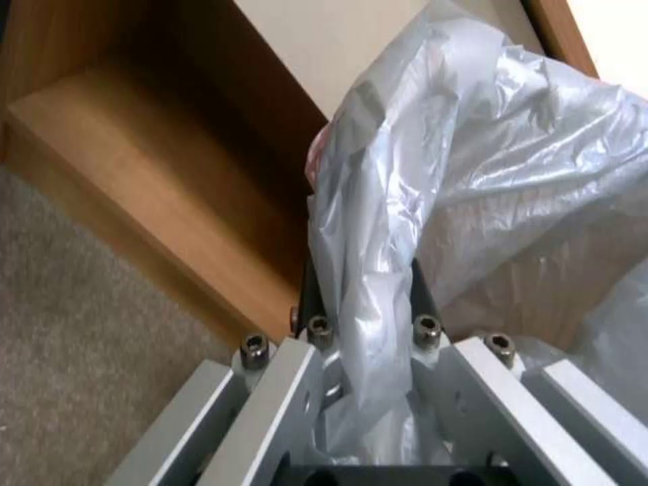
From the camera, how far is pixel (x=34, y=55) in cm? ~30.1 cm
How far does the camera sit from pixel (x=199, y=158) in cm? ~46.3 cm
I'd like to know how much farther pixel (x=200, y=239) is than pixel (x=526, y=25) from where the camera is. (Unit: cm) ~17.6 cm
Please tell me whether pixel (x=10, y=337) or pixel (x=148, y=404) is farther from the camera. pixel (x=148, y=404)
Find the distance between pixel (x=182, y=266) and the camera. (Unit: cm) ~37.5 cm
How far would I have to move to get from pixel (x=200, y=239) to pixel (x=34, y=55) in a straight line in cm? ~20.1 cm
